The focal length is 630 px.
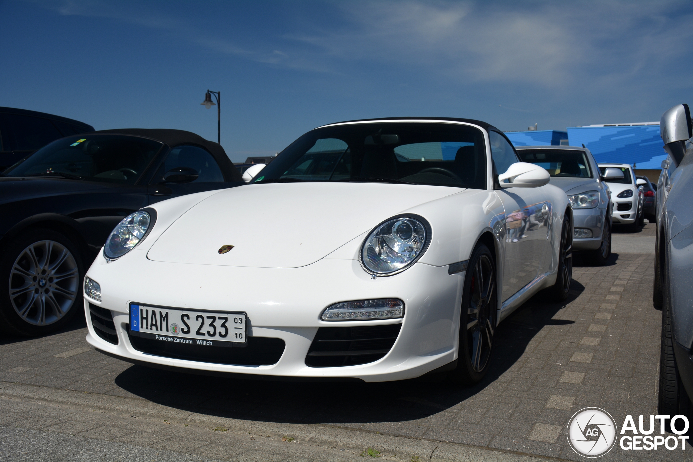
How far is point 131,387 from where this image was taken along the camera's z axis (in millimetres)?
3100

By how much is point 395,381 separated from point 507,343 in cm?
105

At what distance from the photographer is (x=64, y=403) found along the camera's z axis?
2.90 m

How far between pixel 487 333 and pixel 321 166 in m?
1.48

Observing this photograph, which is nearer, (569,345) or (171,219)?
(171,219)

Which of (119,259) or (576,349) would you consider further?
(576,349)

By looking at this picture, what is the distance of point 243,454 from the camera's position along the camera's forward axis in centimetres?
236

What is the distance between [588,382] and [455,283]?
3.32 feet

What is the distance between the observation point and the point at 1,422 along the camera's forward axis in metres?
2.65

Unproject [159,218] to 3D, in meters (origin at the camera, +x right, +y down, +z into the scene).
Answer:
(-0.97, -0.06, 3.23)

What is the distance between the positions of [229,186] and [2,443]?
349 centimetres

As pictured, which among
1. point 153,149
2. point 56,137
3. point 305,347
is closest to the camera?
point 305,347

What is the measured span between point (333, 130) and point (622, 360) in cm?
230

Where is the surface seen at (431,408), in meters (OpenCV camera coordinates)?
(0.38, 0.79, 2.80)

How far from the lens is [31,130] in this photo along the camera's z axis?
6730 millimetres

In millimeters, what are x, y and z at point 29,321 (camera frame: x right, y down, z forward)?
(-2012, 575, 3980)

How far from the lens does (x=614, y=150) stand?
38.5 meters

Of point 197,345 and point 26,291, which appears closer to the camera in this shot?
point 197,345

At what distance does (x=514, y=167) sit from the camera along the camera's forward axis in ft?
12.0

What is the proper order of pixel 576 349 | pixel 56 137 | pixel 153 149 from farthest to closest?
1. pixel 56 137
2. pixel 153 149
3. pixel 576 349

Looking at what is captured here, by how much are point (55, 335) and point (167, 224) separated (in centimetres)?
153

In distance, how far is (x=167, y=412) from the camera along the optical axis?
9.11ft

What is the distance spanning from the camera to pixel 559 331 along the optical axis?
4.24 m
